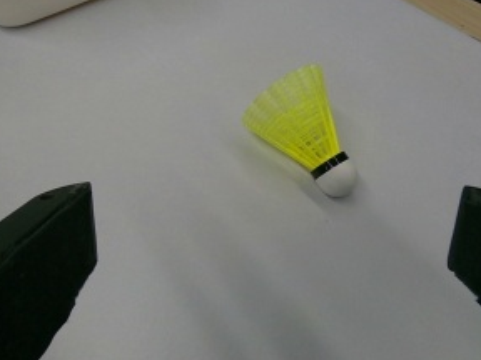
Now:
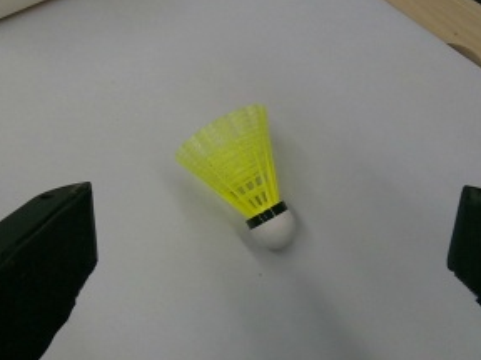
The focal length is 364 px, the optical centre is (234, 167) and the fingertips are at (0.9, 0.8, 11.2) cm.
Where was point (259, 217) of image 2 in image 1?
[324, 165]
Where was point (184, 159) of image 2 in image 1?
[254, 115]
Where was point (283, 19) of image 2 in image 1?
[312, 11]
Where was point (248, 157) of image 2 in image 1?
[315, 108]
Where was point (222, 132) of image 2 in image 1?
[293, 85]
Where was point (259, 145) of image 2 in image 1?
[322, 100]
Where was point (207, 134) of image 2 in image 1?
[279, 87]
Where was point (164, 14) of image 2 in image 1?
[204, 9]
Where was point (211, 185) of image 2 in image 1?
[278, 140]
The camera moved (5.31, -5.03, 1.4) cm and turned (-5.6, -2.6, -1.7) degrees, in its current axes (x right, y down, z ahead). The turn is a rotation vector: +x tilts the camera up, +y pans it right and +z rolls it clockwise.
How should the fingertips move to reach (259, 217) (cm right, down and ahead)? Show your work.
In image 1: (324, 165)
Lens distortion: small
With the camera's turn undone = (324, 165) rotated by (5.6, 2.6, 1.7) degrees = (343, 132)
Shift in y = 132 - 217 = -85 px
Pixels from centre = 132 - 167 = -35 px
Depth = (focal length * move down - pixels from centre * move ahead) / shift = (364 * (-5.03) - (-35) * 1.4) / (-85) = (-1830.92 - (-49)) / (-85) = -1781.92 / (-85) = 21.0 cm
Right of the camera = (x - centre x) * depth / focal length = (259 - 234) * 21.0 / 364 = 1.4 cm
Down from the camera = (y - centre y) * depth / focal length = (217 - 167) * 21.0 / 364 = 2.9 cm
From the fingertips = (right, down, depth) - fingertips = (1.4, 2.9, 21.0) - (0.9, 0.8, 11.2) = (0.5, 2.1, 9.8) cm
Would closing now pinch that exact spot? no
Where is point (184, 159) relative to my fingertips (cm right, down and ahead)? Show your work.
In image 1: (254, 115)
Lens distortion: small
With the camera's turn undone = (254, 115) rotated by (5.6, 2.6, 1.7) degrees = (273, 79)
Shift in x = 273 - 184 = 89 px
Pixels from centre = 273 - 234 = 39 px
Depth = (focal length * move right - pixels from centre * move ahead) / shift = (364 * 5.31 - 39 * 1.4) / 89 = (1932.84 - 54.6) / 89 = 1878.24 / 89 = 21.1 cm
Right of the camera = (x - centre x) * depth / focal length = (184 - 234) * 21.1 / 364 = -2.9 cm
Down from the camera = (y - centre y) * depth / focal length = (159 - 167) * 21.1 / 364 = -0.5 cm
From the fingertips = (right, down, depth) - fingertips = (-2.9, -0.5, 21.1) - (0.9, 0.8, 11.2) = (-3.8, -1.3, 9.9) cm
Would closing now pinch that exact spot? no
